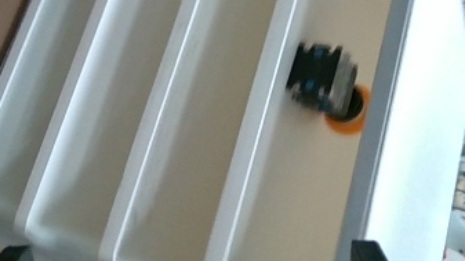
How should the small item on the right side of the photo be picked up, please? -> Grip it gently by the sides of its blocky body and avoid squeezing its round end.
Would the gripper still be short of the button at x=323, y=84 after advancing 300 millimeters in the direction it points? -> No.
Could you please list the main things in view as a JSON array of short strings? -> ["pale surface with long raised ridges", "small black and grey part with an orange round end", "dark gripper tips at the bottom edge"]
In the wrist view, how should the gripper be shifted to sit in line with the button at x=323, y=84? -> 65 millimeters right and 29 millimeters up.
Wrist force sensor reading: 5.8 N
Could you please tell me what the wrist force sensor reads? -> The wrist force sensor reads 5.8 N.
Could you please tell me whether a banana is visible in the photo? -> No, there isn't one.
